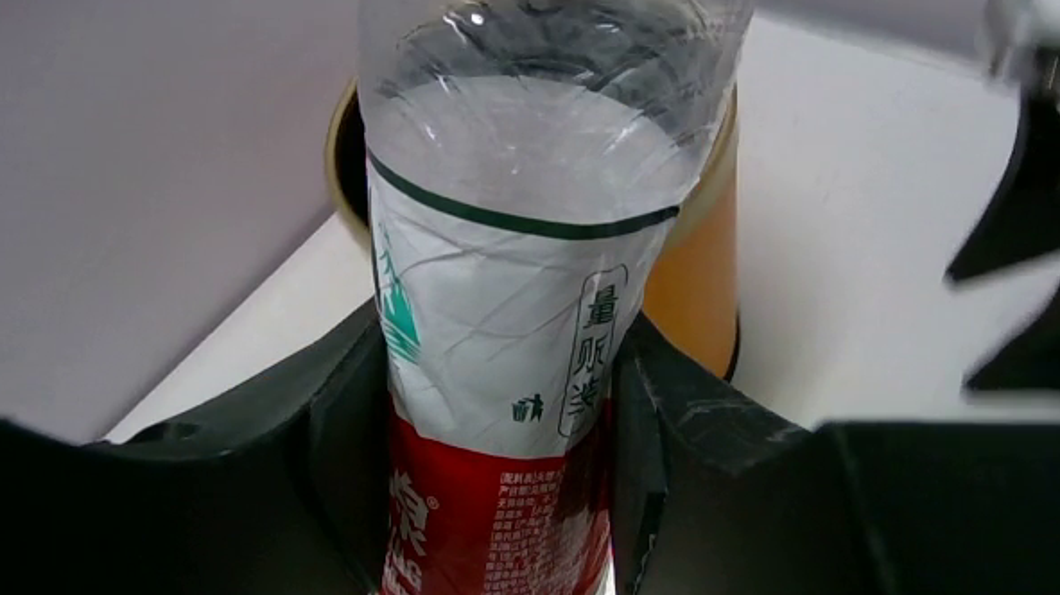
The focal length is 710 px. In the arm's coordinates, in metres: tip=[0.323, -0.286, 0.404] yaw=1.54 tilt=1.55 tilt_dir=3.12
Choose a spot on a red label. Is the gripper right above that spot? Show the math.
Red label: at (497, 545)
Going straight down, the gripper lands at: (504, 304)
Offset right in the image ≈ 0.002 m
Offset up in the image ≈ -0.049 m
Image right, in the arm's axes = (cos(yaw), sin(yaw)) = (cos(1.54), sin(1.54)) = (0.031, 1.000)
Image up, in the arm's axes = (-sin(yaw), cos(yaw)) = (-1.000, 0.031)
Move = offset right × image right + offset up × image up = 0.002 × (0.031, 1.000) + (-0.049) × (-1.000, 0.031) = (0.049, 0.000) m
Goal = tip + move = (0.323, -0.286) + (0.049, 0.000) = (0.372, -0.286) m
Distance to move = √(0.049² + 0.000²) = 0.049 m
Lined up (within 0.02 m)? 0.049 ≥ 0.02, so no
